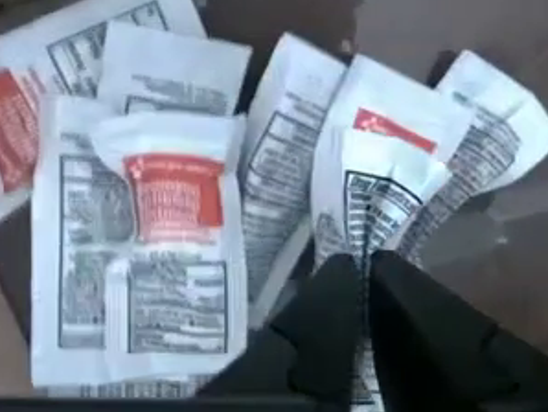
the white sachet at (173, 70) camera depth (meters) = 0.119
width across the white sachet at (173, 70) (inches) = 0.6
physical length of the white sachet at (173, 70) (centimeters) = 2.7
